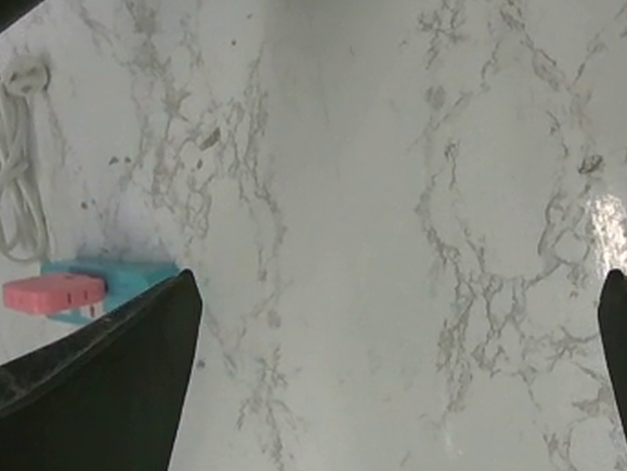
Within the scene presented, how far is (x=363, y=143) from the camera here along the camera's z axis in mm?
420

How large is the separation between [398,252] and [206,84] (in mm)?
199

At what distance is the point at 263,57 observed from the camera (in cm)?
47.1

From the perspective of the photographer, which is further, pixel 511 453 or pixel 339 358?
pixel 339 358

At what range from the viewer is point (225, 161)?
508 millimetres

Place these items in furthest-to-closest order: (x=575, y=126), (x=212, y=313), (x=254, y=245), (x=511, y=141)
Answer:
(x=212, y=313) > (x=254, y=245) > (x=511, y=141) > (x=575, y=126)

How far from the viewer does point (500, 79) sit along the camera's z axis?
1.155ft

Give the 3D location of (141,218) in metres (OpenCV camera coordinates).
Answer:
(-0.134, -0.015, 0.586)

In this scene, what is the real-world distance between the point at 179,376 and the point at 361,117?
0.971 ft

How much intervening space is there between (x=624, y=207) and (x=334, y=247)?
0.185 metres

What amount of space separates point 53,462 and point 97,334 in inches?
0.94

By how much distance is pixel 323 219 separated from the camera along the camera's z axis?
450 millimetres

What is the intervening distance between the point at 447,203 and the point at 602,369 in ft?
0.384

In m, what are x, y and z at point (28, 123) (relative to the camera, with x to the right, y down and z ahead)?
(-0.262, -0.105, 0.693)

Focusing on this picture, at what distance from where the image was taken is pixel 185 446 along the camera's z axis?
1.899ft

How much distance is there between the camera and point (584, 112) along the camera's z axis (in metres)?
0.324

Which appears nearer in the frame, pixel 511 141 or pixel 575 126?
pixel 575 126

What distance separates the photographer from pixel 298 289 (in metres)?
0.472

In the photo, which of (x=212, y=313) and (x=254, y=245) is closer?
(x=254, y=245)

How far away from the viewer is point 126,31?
57.4cm

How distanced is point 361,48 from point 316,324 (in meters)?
0.175

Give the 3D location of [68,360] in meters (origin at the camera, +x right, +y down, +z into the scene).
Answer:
(-0.034, 0.017, 0.106)

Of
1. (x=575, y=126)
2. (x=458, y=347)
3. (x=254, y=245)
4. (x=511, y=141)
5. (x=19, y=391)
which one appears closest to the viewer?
(x=19, y=391)
